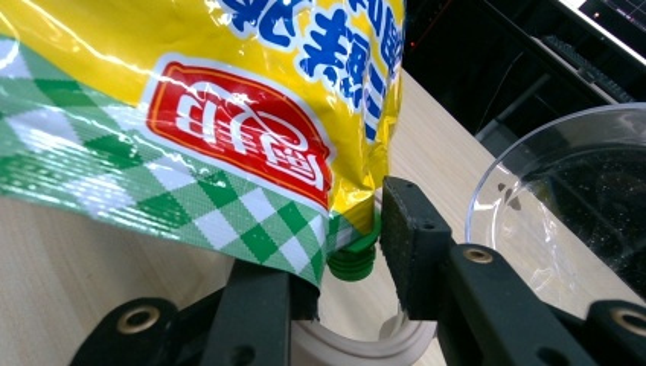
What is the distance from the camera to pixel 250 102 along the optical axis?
74 millimetres

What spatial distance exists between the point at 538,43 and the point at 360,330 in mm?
1379

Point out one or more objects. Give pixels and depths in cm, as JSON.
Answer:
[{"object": "green cap", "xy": [351, 258], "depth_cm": 10.5}, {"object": "pouch", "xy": [212, 115], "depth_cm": 6.8}]

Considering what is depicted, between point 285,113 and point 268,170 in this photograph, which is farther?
point 285,113

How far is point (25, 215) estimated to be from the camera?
0.521ft

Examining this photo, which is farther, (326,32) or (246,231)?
(326,32)

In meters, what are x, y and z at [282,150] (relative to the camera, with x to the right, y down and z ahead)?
(-0.009, -0.008, 0.077)

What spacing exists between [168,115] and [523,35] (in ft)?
4.720

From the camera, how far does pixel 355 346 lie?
9.7cm

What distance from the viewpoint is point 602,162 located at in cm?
11.8

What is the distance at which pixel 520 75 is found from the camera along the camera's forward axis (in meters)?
1.620

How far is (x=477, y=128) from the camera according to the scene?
1800 millimetres

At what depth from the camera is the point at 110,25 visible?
0.068 metres

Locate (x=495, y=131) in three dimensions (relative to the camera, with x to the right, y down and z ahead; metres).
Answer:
(0.834, -0.244, 1.585)

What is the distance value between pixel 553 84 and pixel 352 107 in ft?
5.587

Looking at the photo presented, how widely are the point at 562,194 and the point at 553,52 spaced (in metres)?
1.432

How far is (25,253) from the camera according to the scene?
0.149 meters

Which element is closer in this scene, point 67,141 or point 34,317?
point 67,141
